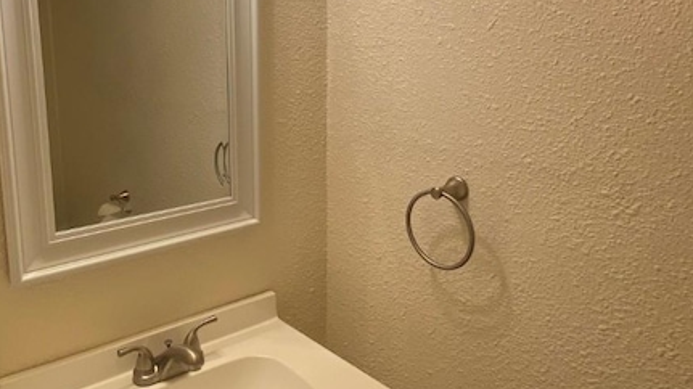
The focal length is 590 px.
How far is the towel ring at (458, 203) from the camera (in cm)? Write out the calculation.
Edges: (452, 176), (452, 272)
Physical span ≈ 19.0 cm
Span in pixels = 272 - 176 = 96 px
Distance = focal length × physical span / span in pixels = 590 × 19.0 / 96 = 116.8 cm
